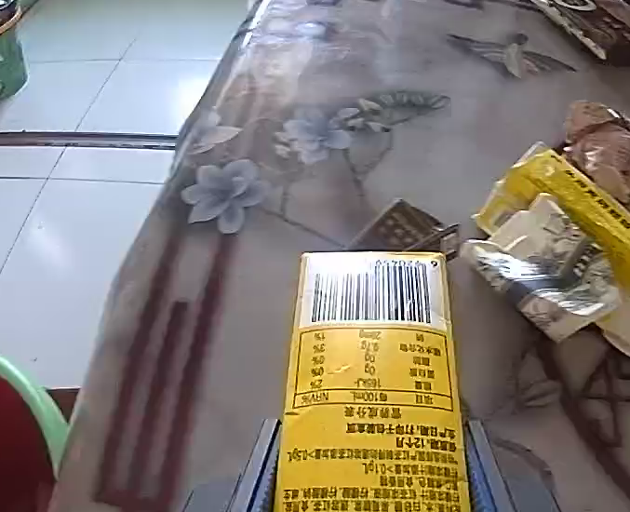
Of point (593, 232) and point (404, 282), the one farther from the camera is point (593, 232).
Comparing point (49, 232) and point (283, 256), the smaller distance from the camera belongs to point (283, 256).
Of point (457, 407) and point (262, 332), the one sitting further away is point (262, 332).
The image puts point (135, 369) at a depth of 30.0 centimeters.
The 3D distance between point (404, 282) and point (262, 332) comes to 19.7 centimeters.
